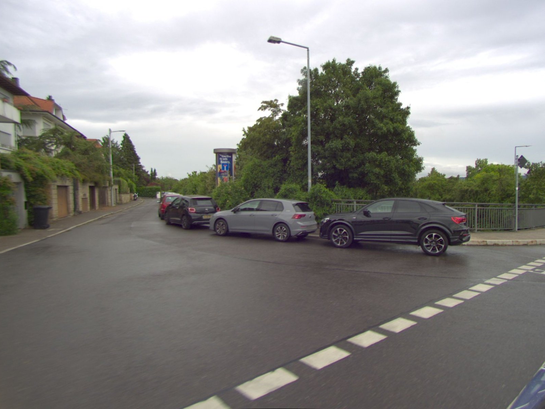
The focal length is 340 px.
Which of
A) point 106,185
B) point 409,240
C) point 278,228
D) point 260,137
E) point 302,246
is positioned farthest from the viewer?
point 106,185

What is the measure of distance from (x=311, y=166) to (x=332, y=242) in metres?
7.68

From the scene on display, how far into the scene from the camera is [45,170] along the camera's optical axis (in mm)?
16961

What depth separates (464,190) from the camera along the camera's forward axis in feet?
142

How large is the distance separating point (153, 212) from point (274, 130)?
12382 millimetres

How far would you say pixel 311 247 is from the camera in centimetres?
1013

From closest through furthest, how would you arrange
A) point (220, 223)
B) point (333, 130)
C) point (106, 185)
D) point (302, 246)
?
1. point (302, 246)
2. point (220, 223)
3. point (333, 130)
4. point (106, 185)

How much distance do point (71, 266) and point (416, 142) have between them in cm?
1536

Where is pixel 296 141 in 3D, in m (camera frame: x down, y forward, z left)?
(-3.19, 17.66, -1.27)

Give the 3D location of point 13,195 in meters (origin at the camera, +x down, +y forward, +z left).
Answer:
(-0.36, 14.38, 10.80)

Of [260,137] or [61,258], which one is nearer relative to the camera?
[61,258]

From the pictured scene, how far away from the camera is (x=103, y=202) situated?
119ft

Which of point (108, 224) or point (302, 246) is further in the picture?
point (108, 224)

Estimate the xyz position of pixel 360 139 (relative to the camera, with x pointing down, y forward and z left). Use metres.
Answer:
(-3.06, 16.43, -4.32)

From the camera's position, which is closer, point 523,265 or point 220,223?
point 523,265

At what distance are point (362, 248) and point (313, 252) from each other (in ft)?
5.95

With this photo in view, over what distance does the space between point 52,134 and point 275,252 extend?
1144 inches

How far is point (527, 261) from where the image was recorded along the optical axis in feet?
27.3

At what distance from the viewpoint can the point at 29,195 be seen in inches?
652

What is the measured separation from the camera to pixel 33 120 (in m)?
39.5

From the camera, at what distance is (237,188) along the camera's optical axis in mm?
19078

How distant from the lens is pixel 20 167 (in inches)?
621

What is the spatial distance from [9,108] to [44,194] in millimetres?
14916
